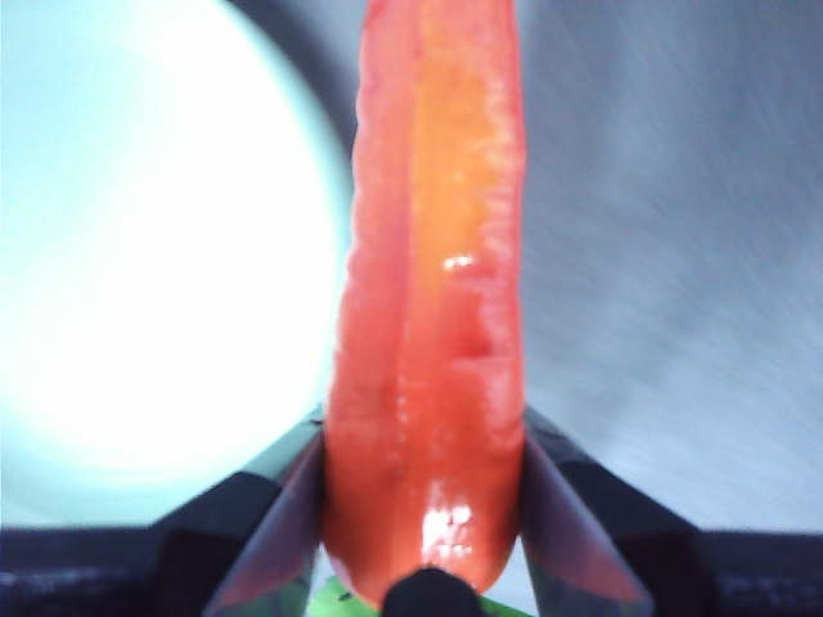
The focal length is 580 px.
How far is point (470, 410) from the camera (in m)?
0.100
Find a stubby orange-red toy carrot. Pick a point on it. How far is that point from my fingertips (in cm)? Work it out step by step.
Where the fingertips would meet: at (421, 418), depth ~ 13.4 cm
Stubby orange-red toy carrot: at (425, 408), depth ~ 9.8 cm
Forward = object depth - fingertip depth = 9.8 - 13.4 = -3.6 cm
Right of the fingertips ~ 0.1 cm
Down from the fingertips ~ -0.9 cm
Straight-line distance = sqrt(forward**2 + right**2 + down**2) = sqrt((-3.6)**2 + 0.1**2 + (-0.9)**2) = 3.7 cm
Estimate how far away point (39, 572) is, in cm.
5.3
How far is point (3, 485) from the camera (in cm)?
21.3
